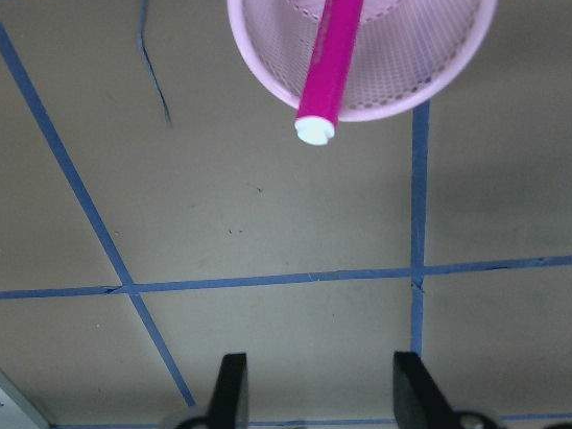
Order point x=121, y=308 and point x=225, y=112 by distance to the camera: which is closest? Reply in plain English.
Going with point x=225, y=112.
Could you work out the distance between point x=121, y=308 and point x=386, y=109? Report lengths in meters. Reply in plain English.
It's about 0.334 m.
camera to point x=272, y=387 distance pls
Report lengths in meters. Reply in plain English.
The depth is 0.509 m.
Depth reading at point x=395, y=343? Report lengths in meters. Reply in plain English.
Somewhere near 0.448 m.
What's the camera's distance to point x=61, y=175? Report lengths in meters. Reply in plain English.
It's 0.343 m away.
From this vantage point, how far off is point x=518, y=351? Report lengths in meters. Reply in plain English.
Point x=518, y=351 sits about 0.445 m away.
